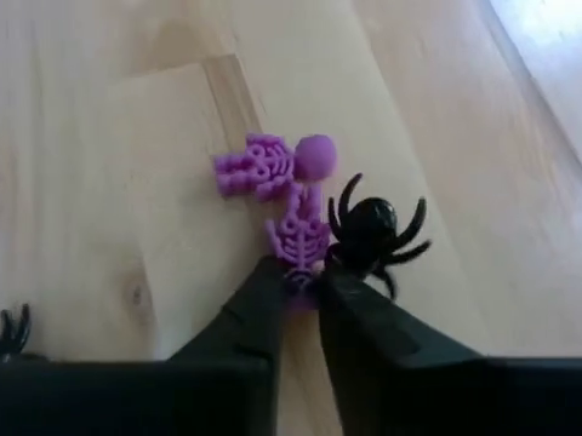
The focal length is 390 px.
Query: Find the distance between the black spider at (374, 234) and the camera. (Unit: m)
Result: About 0.102 m
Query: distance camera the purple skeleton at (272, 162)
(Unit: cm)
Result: About 10.3 cm
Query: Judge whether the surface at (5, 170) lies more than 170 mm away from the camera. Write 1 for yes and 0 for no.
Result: 0
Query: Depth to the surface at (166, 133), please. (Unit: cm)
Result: About 11.3 cm
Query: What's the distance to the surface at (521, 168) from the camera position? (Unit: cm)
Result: About 12.4 cm
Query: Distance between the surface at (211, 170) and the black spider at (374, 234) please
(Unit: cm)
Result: About 4.8 cm
